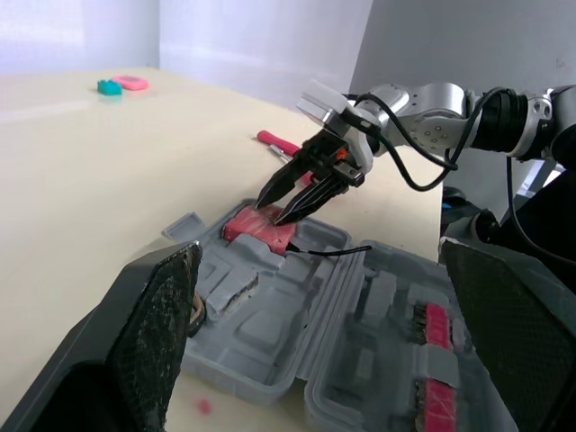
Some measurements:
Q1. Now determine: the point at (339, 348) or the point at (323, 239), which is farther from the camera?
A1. The point at (323, 239).

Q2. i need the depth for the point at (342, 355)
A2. 23.2 cm.

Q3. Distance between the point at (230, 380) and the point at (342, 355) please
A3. 7.4 cm.

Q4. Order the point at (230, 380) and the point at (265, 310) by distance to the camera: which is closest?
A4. The point at (230, 380).

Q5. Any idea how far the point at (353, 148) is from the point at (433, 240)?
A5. 15.1 cm.

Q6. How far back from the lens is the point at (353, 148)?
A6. 33.4 cm.

